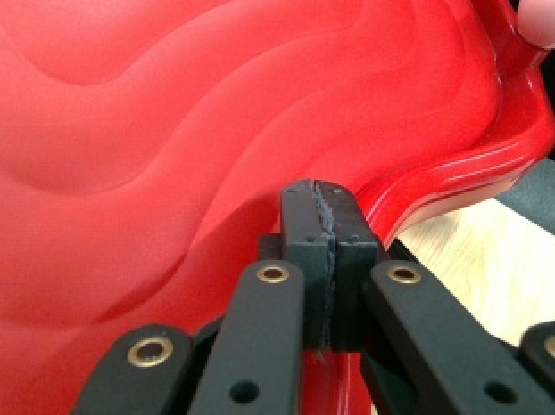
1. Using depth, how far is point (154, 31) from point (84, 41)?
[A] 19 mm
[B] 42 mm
[A] 19 mm
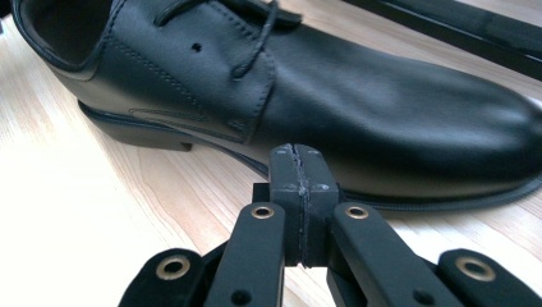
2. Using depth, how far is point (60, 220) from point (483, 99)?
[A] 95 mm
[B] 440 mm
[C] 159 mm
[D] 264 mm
[D] 264 mm
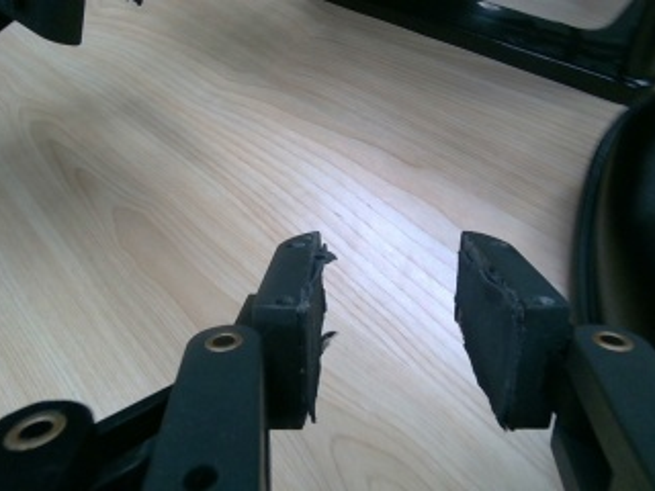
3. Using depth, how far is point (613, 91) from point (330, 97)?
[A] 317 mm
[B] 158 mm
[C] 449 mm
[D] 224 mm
[B] 158 mm
